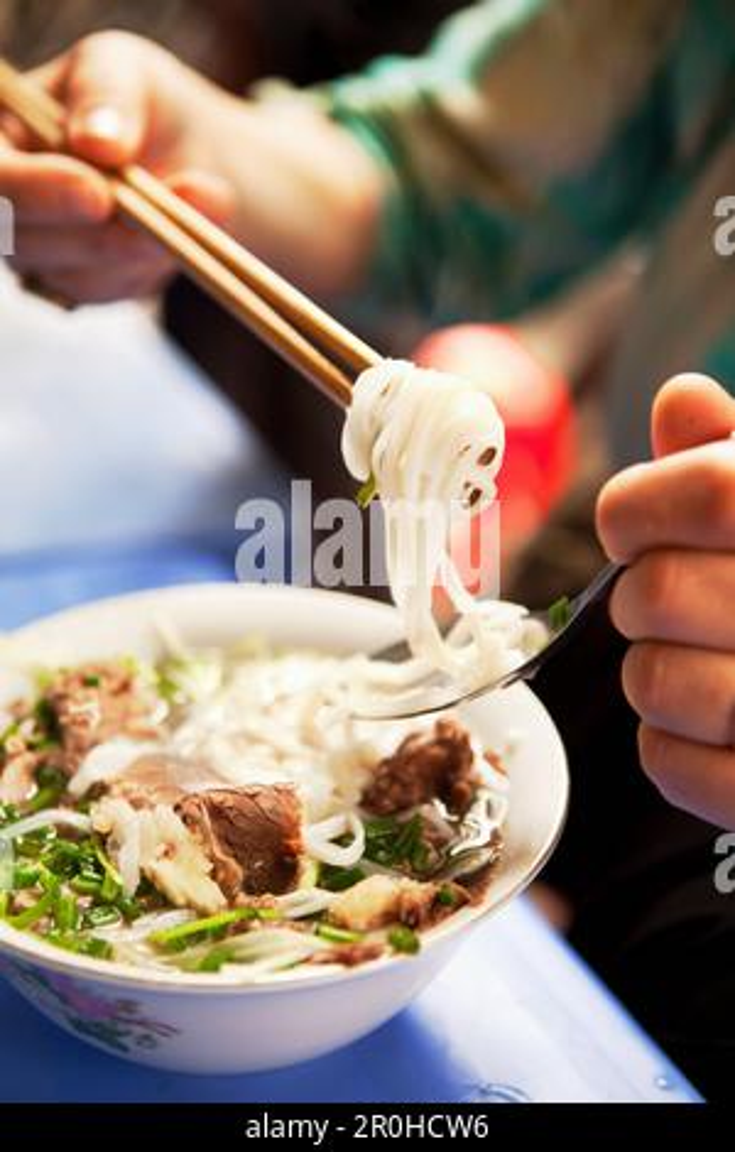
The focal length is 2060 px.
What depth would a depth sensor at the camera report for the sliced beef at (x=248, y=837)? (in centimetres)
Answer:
Roughly 60.2 cm from the viewpoint.
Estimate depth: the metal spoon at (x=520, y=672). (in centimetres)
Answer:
The camera is 59.9 cm from the metal spoon at (x=520, y=672).
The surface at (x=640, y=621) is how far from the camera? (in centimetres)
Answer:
55.1 cm or so.
